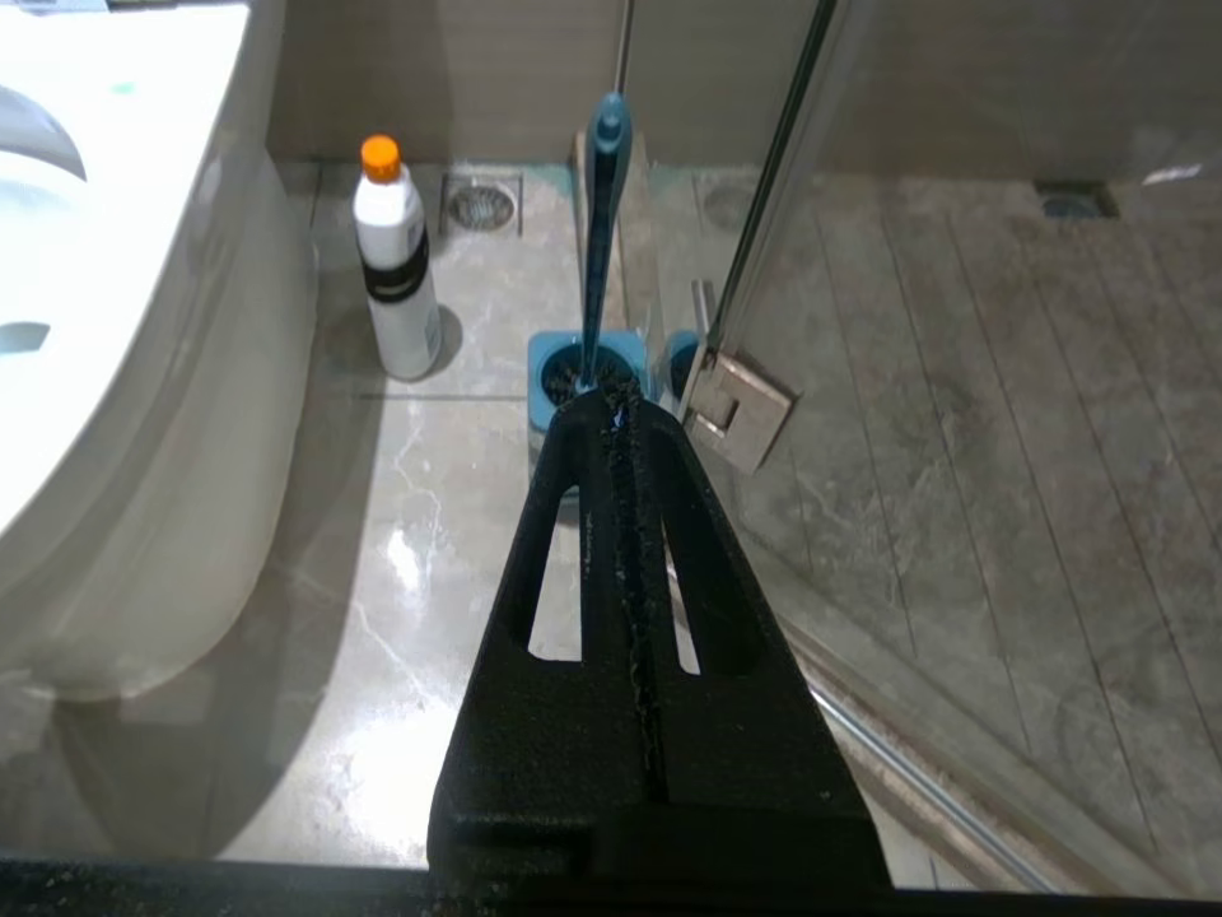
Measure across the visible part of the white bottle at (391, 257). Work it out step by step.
Actual size ~ 5.6 cm
Endpoints: (363, 262), (427, 251)
Size in pixels = sqrt((427 - 363)**2 + (262 - 251)**2) = 65 px
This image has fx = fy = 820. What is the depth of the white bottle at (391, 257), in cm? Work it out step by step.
Depth = focal length * actual size / size in pixels = 820 * 5.6 / 65 = 70.6 cm
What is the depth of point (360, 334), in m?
0.85
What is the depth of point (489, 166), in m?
0.96
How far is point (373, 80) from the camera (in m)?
0.87
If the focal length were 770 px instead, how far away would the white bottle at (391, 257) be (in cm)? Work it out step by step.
Depth = focal length * actual size / size in pixels = 770 * 5.6 / 65 = 66.3 cm
